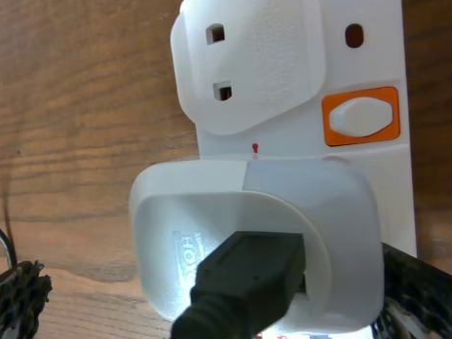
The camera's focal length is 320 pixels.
**Question:** How should the jaws travel relative to themselves to get to the orange switch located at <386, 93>, in cm?
**Answer:** right by 5.8 / up by 5.2 / forward by 2.0

**Question:** How should the jaws travel relative to themselves to get to the white adapter located at <288, 54>, in cm?
**Answer:** right by 3.0 / up by 6.2 / forward by 2.6

